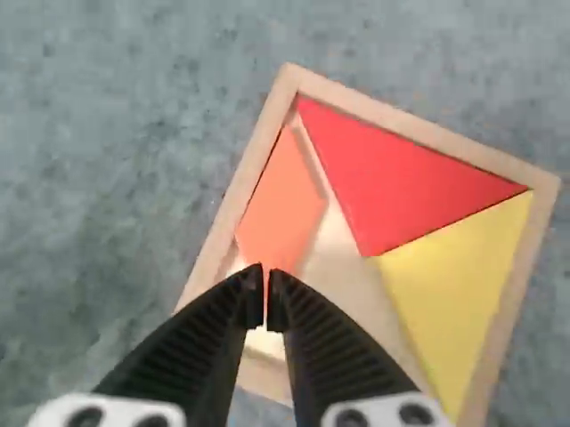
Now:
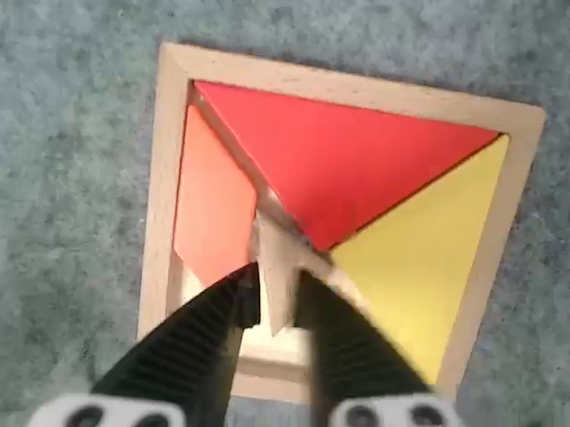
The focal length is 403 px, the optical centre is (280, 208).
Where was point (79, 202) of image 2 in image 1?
[162, 180]
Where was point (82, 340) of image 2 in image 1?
[127, 319]
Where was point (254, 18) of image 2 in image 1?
[331, 55]
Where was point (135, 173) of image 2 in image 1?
[218, 160]
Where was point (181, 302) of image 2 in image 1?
hidden
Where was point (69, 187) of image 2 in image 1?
[156, 166]
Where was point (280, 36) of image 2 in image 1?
[349, 69]
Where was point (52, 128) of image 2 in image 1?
[154, 117]
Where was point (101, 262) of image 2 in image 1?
[168, 239]
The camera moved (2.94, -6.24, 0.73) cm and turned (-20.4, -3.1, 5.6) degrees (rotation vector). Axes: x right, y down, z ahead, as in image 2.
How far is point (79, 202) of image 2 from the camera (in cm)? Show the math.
In image 1: (162, 180)
Lens distortion: small
Corrected for the turn = (162, 180) rotated by (20.4, 3.1, -5.6) degrees = (166, 39)
Shift in y = 39 − 202 = -163 px
Pixels from centre = 39 − 208 = -169 px
Depth = (focal length × move down − pixels from centre × move ahead) ÷ shift = (403 × (-6.24) − (-169) × 0.73) ÷ (-163) = (-2514.72 − (-123.37)) ÷ (-163) = -2391.35 ÷ (-163) = 14.7 cm
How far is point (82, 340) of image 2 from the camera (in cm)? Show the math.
In image 1: (127, 319)
Lens distortion: small
Corrected for the turn = (127, 319) rotated by (20.4, 3.1, -5.6) degrees = (161, 185)
Shift in y = 185 − 340 = -155 px
Pixels from centre = 185 − 208 = -23 px
Depth = (focal length × move down − pixels from centre × move ahead) ÷ shift = (403 × (-6.24) − (-23) × 0.73) ÷ (-155) = (-2514.72 − (-16.79)) ÷ (-155) = -2497.93 ÷ (-155) = 16.1 cm
